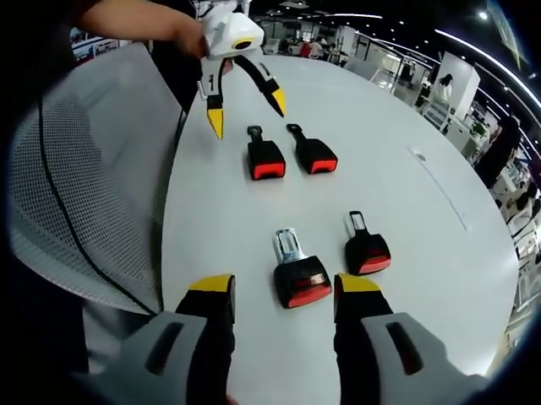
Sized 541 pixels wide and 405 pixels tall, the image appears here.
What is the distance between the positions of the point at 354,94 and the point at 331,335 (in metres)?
0.87

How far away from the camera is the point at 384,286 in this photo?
182 millimetres

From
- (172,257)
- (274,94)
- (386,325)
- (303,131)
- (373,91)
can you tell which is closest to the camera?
(386,325)

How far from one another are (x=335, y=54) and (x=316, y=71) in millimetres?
3134

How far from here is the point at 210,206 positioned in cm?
23.0

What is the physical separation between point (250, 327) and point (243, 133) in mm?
336

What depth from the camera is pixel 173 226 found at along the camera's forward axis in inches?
8.03

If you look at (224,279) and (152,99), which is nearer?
(224,279)

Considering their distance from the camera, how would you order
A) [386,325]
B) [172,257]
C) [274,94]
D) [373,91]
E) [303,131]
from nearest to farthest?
1. [386,325]
2. [172,257]
3. [274,94]
4. [303,131]
5. [373,91]

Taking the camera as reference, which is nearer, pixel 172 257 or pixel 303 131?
pixel 172 257

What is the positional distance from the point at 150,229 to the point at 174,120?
0.27 meters

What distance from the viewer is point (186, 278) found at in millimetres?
167

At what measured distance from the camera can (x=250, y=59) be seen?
0.635 feet

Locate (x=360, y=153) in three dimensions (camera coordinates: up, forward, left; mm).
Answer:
(110, 354, -186)

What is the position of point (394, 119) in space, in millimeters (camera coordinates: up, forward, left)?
(347, 559, -486)

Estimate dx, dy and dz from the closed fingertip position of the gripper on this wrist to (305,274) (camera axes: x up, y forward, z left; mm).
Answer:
(-6, 36, -24)

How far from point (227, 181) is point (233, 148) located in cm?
8.5

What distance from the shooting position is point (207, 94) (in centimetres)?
21.9

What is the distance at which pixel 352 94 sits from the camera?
633 mm

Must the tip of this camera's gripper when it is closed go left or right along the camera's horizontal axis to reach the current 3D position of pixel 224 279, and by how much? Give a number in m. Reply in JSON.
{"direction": "left", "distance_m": 0.034}

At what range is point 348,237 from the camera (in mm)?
224

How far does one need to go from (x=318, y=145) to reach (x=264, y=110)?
0.718ft

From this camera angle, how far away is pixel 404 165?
367 mm

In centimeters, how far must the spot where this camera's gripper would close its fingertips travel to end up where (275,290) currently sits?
5.7

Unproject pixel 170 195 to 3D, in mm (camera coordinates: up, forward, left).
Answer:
(12, 233, 156)

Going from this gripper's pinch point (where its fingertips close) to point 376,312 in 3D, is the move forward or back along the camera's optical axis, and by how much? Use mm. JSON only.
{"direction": "back", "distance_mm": 67}

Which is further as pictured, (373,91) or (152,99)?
(373,91)
